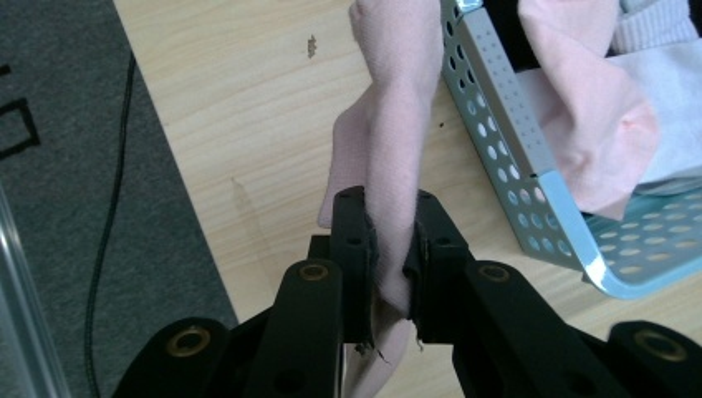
The pink sock seen at 389,174 is at a depth of 0.089 meters.
The vector from the spot at 639,95 to the spot at 454,380 has a length of 0.207 meters.
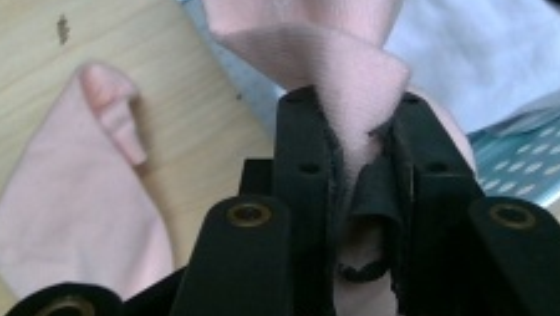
The spot at 108,70 is at a depth of 0.287 meters.
The vector from the spot at 240,118 to the spot at 163,31 has a length of 0.063 meters.
